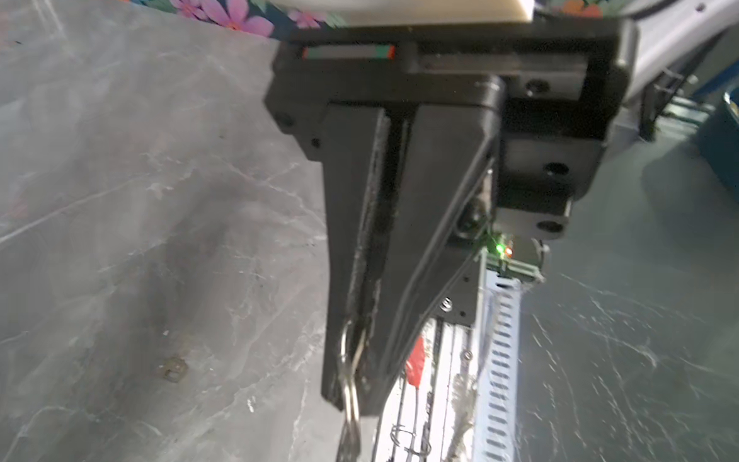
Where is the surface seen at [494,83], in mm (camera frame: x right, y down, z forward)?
(31, -35, 115)

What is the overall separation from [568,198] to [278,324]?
1.125 feet

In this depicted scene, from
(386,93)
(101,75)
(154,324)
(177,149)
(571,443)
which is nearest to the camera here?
(386,93)

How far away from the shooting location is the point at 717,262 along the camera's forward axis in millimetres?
576

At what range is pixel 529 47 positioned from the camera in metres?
0.119

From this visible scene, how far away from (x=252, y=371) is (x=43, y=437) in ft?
0.642

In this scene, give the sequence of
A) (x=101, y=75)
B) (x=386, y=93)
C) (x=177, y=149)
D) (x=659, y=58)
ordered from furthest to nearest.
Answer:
(x=101, y=75)
(x=177, y=149)
(x=659, y=58)
(x=386, y=93)

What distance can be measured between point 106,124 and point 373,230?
539 mm

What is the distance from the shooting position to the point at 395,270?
0.378ft

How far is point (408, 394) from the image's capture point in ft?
1.395

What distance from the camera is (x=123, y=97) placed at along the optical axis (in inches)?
21.29

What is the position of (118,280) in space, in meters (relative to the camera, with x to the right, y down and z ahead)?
(-0.273, 0.050, 0.420)

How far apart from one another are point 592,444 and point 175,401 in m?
0.405

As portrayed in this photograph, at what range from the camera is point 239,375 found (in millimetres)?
400

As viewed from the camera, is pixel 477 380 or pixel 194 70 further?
pixel 194 70

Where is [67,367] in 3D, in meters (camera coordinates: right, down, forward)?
(-0.296, 0.125, 0.369)

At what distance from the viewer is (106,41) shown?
1.919 ft

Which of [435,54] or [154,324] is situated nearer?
[435,54]

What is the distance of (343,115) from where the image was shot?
125mm

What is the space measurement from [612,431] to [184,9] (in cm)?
81.2

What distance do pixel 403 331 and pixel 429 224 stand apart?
3.0 centimetres

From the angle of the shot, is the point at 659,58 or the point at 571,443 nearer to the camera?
the point at 659,58

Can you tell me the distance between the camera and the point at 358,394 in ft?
0.376
